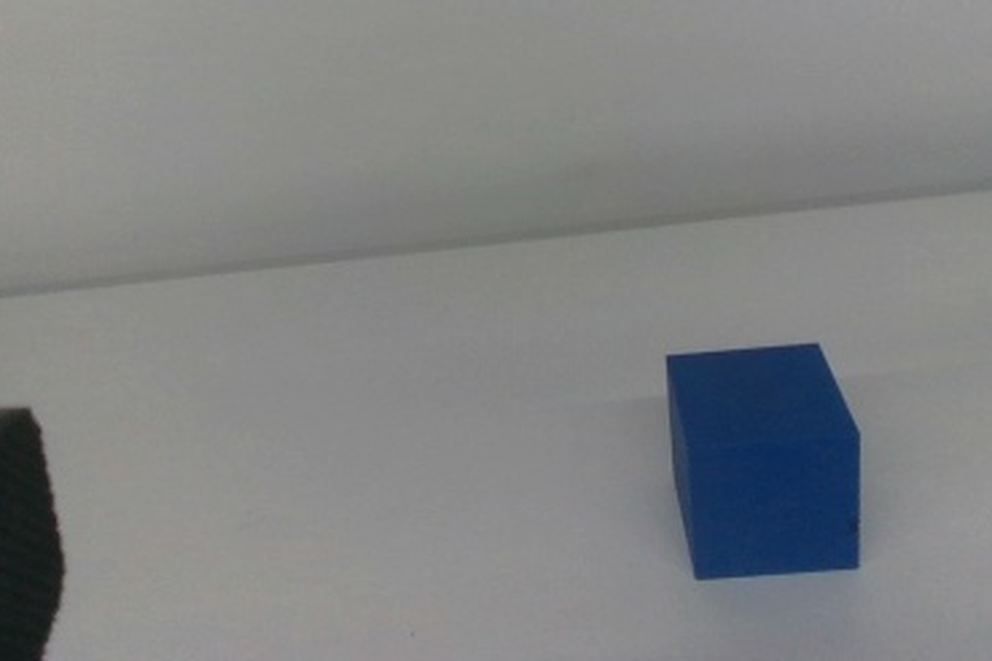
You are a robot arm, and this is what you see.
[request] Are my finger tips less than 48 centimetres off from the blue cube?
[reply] yes
